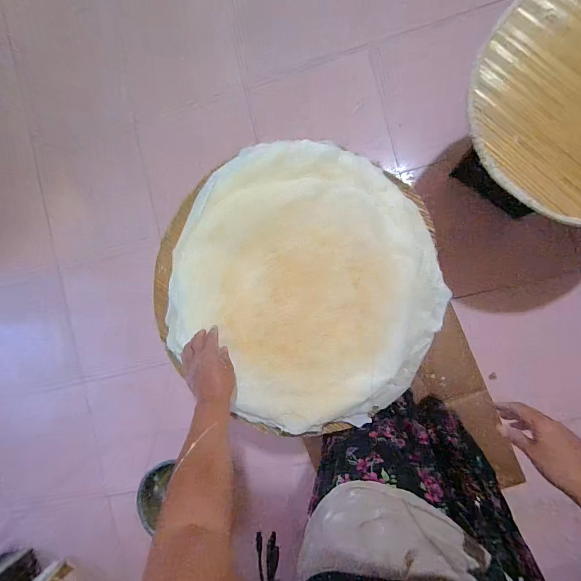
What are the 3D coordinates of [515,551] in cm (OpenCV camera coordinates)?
(38.5, 44.6, 54.1)

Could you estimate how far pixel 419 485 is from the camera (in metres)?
0.574

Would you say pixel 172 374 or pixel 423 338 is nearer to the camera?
pixel 423 338

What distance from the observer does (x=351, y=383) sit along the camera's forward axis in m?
0.663

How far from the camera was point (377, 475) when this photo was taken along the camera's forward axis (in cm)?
56.7

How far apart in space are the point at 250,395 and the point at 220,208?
0.394 m

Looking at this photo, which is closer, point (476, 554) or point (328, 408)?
point (476, 554)

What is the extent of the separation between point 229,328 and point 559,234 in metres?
1.164

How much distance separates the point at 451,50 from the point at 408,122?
0.230 m

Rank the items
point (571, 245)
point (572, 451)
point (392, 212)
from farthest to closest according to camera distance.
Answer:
point (571, 245), point (392, 212), point (572, 451)

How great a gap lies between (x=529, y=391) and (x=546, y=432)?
103.1 centimetres

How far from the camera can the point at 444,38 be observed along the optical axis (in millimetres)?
1014

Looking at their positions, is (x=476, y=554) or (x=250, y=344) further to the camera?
(x=250, y=344)

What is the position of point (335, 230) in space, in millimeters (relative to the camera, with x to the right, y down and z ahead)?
(91, -122, 658)

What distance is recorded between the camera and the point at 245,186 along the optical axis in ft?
2.190

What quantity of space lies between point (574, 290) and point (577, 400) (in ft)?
1.363

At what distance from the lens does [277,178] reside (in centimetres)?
66.2

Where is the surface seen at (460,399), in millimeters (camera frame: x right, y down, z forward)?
(599, 386, 1124)

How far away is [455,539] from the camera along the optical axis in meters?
0.444

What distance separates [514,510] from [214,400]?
1012 millimetres

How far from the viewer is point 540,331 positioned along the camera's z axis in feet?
3.938

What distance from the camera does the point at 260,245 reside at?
68.7 centimetres

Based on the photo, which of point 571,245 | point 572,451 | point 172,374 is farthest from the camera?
point 571,245
